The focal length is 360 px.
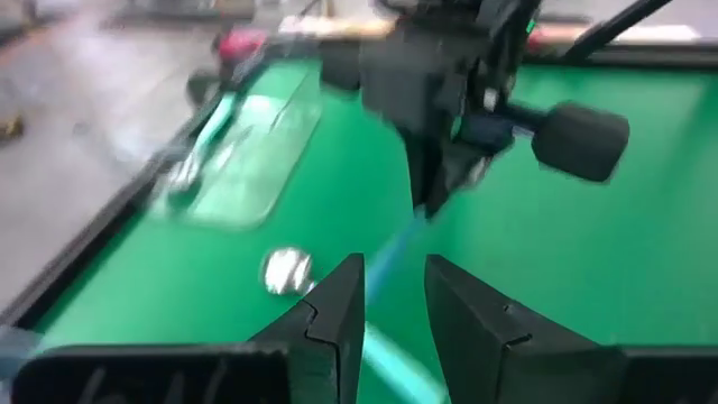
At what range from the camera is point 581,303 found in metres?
0.283

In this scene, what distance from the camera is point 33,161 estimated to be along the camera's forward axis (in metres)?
1.954

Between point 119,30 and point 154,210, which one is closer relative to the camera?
point 154,210

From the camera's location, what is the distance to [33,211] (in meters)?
1.675

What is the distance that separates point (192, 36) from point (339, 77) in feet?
11.207

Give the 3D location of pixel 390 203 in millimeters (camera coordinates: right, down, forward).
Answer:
(29, -2, 373)

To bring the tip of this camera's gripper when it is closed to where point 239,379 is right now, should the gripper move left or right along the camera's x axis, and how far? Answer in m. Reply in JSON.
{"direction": "left", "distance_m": 0.022}

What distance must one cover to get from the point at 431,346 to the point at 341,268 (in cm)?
20.2

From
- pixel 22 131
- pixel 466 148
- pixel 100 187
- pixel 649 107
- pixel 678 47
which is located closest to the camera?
pixel 466 148

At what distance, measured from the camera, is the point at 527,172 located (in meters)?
0.393

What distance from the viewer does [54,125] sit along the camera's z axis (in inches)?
86.62

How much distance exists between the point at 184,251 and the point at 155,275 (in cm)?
3.2

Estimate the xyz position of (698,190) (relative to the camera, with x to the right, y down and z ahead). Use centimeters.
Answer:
(33.6, -1.5, 35.9)

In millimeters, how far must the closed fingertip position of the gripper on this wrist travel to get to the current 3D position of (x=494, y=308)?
42

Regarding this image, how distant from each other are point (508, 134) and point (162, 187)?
0.359 meters

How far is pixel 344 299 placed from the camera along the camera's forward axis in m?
0.074

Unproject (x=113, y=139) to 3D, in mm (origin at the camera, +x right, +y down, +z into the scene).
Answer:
(-1416, -374, 2051)

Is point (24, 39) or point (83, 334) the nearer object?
point (83, 334)

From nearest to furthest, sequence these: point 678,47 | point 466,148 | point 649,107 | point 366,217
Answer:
point 466,148, point 366,217, point 649,107, point 678,47

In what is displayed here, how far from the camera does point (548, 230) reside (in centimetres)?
33.5

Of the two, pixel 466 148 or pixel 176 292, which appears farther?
pixel 176 292

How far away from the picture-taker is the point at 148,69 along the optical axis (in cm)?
266.1

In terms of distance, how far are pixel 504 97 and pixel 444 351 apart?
6.53 inches

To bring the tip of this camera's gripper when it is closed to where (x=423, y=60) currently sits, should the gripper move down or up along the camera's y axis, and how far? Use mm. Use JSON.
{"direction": "up", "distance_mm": 80}

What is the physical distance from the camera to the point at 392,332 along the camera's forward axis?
0.906 feet

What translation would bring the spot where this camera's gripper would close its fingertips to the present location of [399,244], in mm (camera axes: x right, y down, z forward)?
(24, 16, 219)

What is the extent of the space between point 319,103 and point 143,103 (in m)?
2.304
